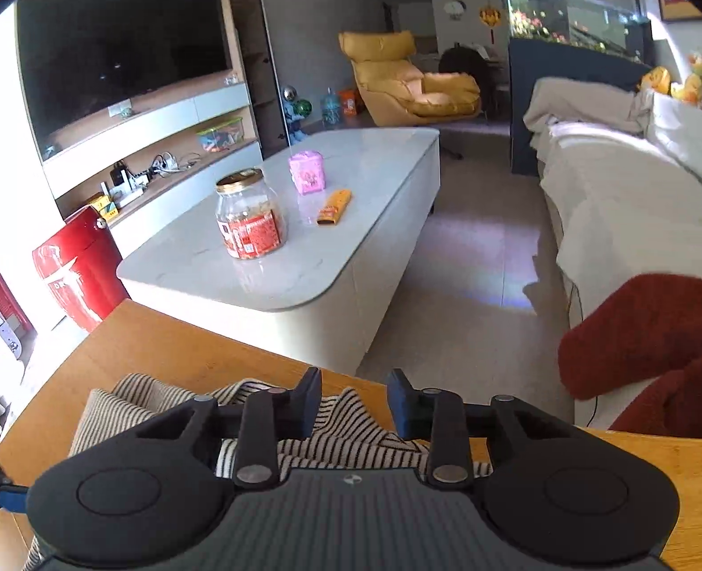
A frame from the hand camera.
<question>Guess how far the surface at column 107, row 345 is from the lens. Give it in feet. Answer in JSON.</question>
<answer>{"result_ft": 0.9}</answer>
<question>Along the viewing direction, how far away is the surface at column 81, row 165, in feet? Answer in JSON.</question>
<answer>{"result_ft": 4.3}</answer>
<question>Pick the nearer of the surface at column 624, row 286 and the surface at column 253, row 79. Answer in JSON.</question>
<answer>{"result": "surface at column 624, row 286"}</answer>
